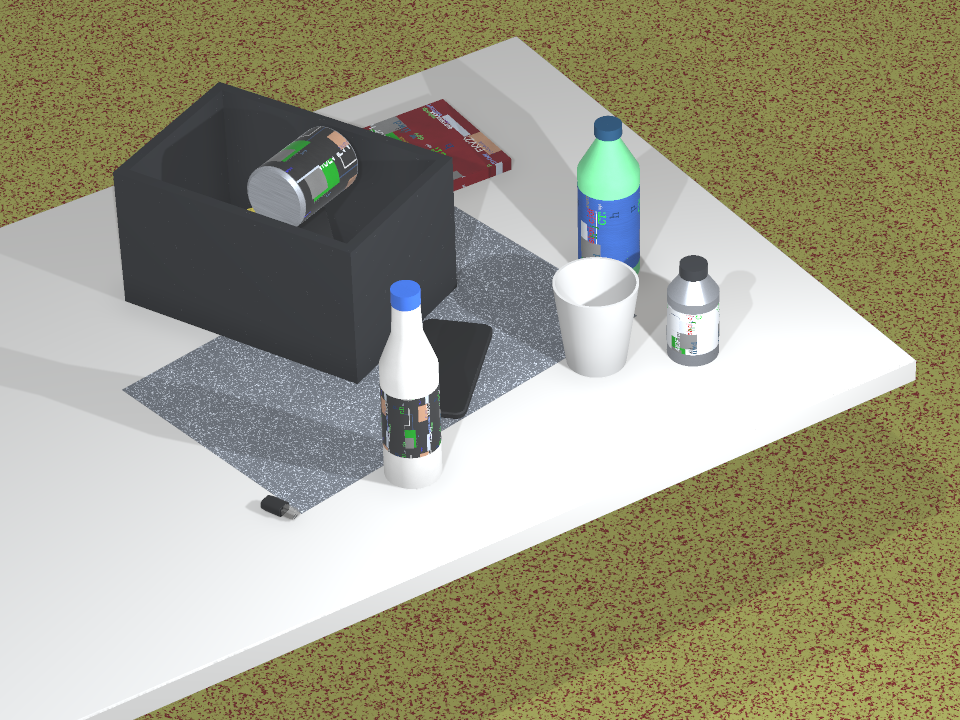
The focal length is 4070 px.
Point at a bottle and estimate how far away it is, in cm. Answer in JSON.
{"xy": [409, 395], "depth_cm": 407.2}
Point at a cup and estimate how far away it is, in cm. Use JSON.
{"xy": [595, 313], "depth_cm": 421.9}
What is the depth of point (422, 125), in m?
4.646
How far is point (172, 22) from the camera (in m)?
6.161
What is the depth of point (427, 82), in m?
4.744
